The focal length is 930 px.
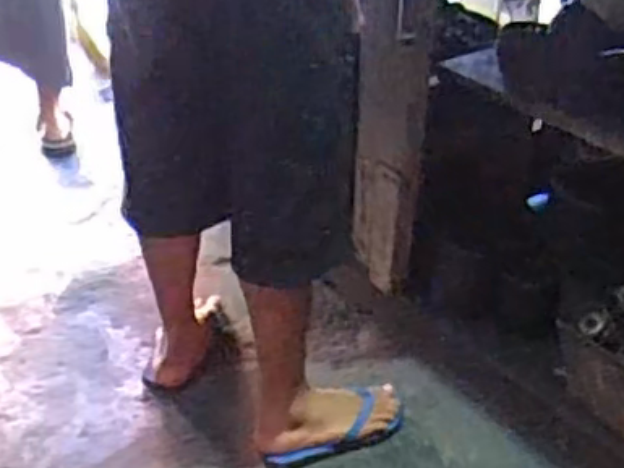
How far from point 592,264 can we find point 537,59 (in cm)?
37.3

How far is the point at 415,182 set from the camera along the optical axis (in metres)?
1.63

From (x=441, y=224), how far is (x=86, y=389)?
666 mm

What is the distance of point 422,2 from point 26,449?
2.956 ft

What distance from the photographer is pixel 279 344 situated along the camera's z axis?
1.37 metres

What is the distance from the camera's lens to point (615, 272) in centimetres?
142.3

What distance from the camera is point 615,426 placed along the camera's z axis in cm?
131.4

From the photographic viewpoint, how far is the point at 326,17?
117.2 cm

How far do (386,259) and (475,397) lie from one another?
29.6 cm

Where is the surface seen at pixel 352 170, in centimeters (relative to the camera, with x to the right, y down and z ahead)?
(8.1, -11.5, 168.4)

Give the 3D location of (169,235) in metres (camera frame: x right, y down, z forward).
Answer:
(-0.205, 0.002, 1.437)

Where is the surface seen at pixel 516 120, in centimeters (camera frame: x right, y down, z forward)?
(35.8, -19.6, 157.0)

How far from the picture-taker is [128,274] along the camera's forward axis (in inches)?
74.28

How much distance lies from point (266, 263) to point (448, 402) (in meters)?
0.44

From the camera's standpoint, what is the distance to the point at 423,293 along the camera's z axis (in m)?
1.69

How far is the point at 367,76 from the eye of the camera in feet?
5.26

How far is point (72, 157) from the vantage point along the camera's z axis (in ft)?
7.64
